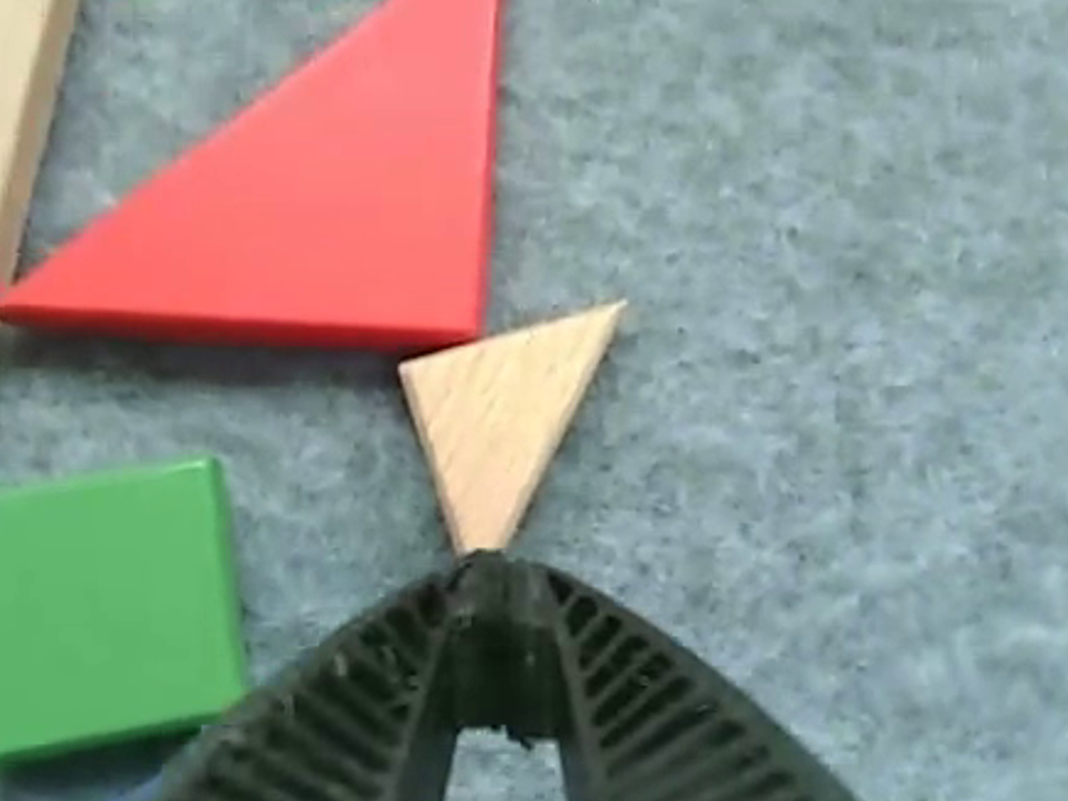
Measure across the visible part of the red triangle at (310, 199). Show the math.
True span: about 4.4 cm
Endpoints: (243, 110), (422, 347)
Span in the image = sqrt((422 - 243)^2 + (347 - 110)^2) = 297 px
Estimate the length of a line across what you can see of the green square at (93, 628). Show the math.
True span: about 3.4 cm
Endpoints: (73, 481), (109, 744)
Span in the image = sqrt((109 - 73)^2 + (744 - 481)^2) = 265 px
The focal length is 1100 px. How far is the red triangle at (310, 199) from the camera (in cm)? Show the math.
Depth = focal length * true span / span in the image = 1100 * 4.4 / 297 = 16.3 cm
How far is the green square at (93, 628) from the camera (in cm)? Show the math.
Depth = focal length * true span / span in the image = 1100 * 3.4 / 265 = 14.1 cm
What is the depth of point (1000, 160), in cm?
18.3
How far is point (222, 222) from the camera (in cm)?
15.8
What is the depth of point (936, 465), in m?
0.17
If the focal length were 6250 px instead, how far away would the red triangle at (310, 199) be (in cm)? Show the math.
Depth = focal length * true span / span in the image = 6250 * 4.4 / 297 = 92.6 cm
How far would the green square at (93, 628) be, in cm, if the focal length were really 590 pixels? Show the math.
Depth = focal length * true span / span in the image = 590 * 3.4 / 265 = 7.6 cm
